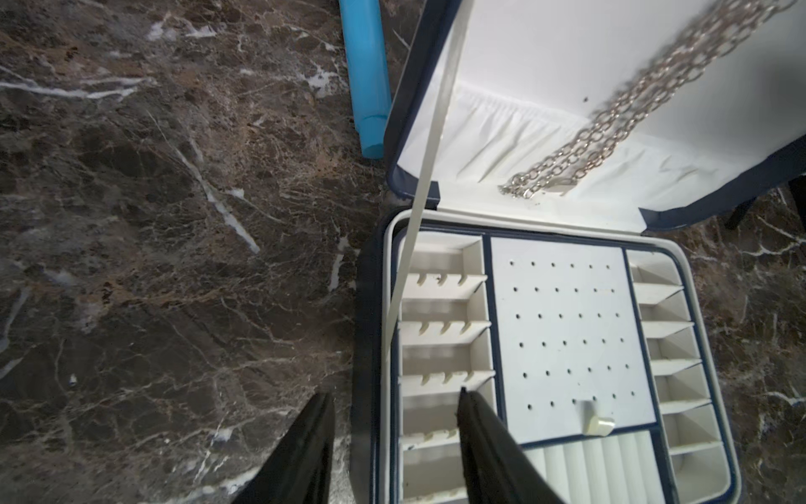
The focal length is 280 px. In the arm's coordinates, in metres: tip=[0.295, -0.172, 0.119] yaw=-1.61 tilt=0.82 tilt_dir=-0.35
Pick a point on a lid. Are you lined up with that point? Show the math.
Lid: pixel (550, 56)
Where the gripper would land if it went straight down: (372, 387)
Offset right in the image ≈ 0.058 m
Offset up in the image ≈ 0.126 m
Image right, in the arm's axes = (cos(yaw), sin(yaw)) = (cos(-1.61), sin(-1.61)) = (-0.039, -0.999)
Image up, in the arm's axes = (-sin(yaw), cos(yaw)) = (0.999, -0.039)
Move = offset right * image right + offset up * image up = 0.058 * (-0.039, -0.999) + 0.126 * (0.999, -0.039) = (0.124, -0.063) m
New position = tip + move = (0.295, -0.172) + (0.124, -0.063) = (0.419, -0.235) m
Distance to move = sqrt(0.124^2 + (-0.063)^2) = 0.139 m
Lined up (within 0.02 m)? 0.139 >= 0.02, so no
